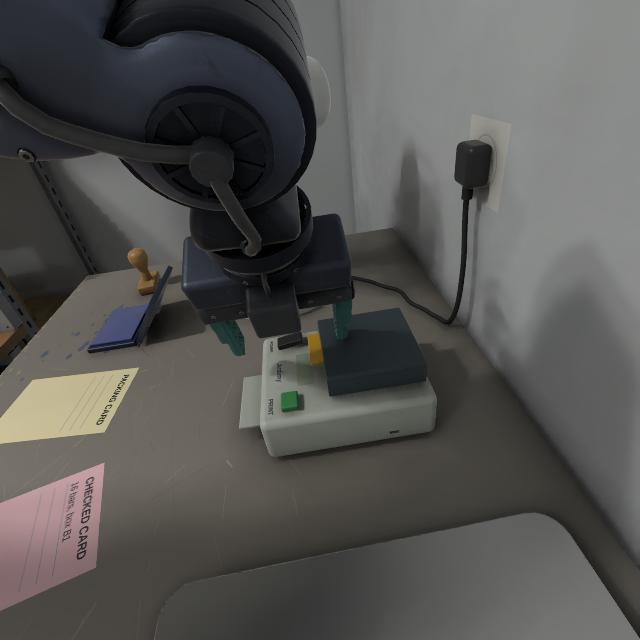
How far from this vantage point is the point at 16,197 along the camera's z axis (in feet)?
3.77

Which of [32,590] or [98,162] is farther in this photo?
[98,162]

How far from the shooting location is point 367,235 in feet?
2.48

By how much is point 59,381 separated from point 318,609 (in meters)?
0.44

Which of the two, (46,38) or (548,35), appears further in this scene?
(548,35)

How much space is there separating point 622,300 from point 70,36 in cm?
29.9

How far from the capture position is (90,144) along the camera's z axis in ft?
0.41

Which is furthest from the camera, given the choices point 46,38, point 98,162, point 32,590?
point 98,162

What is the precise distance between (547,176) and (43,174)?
1311 millimetres

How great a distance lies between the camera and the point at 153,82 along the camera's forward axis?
119mm

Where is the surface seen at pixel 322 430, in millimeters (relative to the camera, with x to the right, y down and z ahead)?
(2, 99, 334)

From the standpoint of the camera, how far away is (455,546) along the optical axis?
0.835ft

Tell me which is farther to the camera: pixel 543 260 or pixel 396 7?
pixel 396 7

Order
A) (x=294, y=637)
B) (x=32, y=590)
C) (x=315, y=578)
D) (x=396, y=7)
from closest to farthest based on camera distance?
(x=294, y=637) → (x=315, y=578) → (x=32, y=590) → (x=396, y=7)

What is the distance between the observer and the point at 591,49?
0.744ft

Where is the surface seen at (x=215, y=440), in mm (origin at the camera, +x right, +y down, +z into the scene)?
(-107, 124, 383)

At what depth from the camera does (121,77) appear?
0.389 ft

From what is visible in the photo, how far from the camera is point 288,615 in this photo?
9.24 inches

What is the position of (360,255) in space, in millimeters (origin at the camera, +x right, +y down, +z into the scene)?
(74, -119, 686)

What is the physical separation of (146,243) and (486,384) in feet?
3.96

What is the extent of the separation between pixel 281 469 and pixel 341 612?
13.1 centimetres

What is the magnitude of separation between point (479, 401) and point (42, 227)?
139.7 centimetres

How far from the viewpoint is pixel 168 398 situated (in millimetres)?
442
